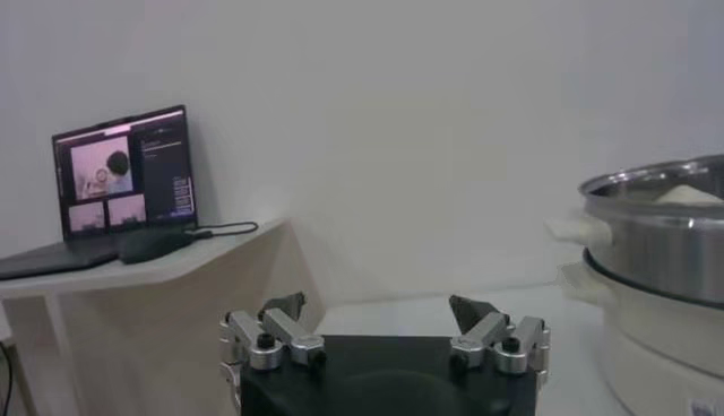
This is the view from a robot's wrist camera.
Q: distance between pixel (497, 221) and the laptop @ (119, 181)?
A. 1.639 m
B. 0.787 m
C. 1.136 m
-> B. 0.787 m
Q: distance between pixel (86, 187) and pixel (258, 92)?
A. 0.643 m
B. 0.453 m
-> B. 0.453 m
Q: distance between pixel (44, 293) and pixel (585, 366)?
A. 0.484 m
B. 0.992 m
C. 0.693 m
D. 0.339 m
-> C. 0.693 m
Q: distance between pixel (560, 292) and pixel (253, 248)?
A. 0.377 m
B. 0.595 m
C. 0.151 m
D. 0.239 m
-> B. 0.595 m
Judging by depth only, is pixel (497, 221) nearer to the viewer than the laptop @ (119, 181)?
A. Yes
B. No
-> A. Yes
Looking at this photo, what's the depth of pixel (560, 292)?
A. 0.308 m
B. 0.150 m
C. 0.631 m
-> C. 0.631 m
